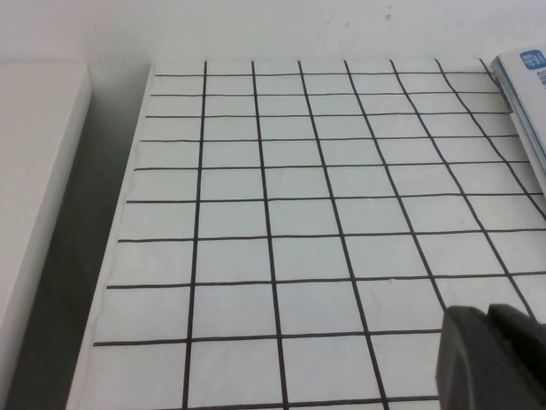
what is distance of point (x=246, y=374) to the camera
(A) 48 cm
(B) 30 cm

(B) 30 cm

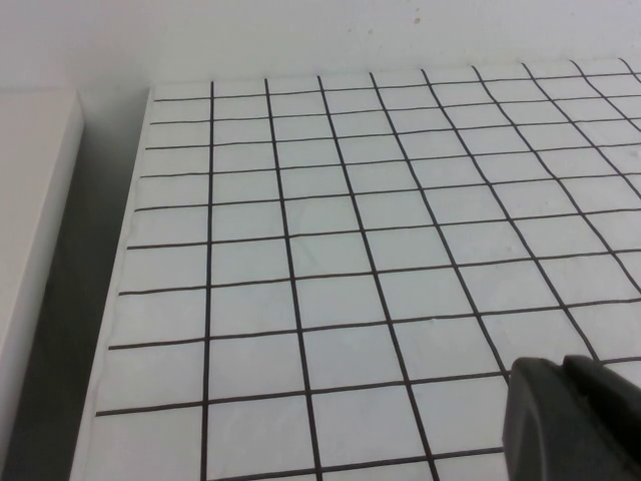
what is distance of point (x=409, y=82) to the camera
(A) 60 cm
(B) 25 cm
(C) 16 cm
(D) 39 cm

(A) 60 cm

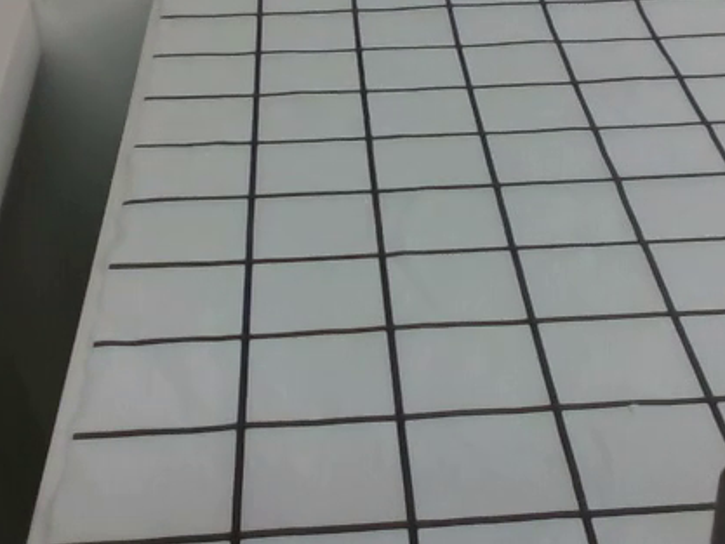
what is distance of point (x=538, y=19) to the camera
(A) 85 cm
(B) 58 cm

(B) 58 cm

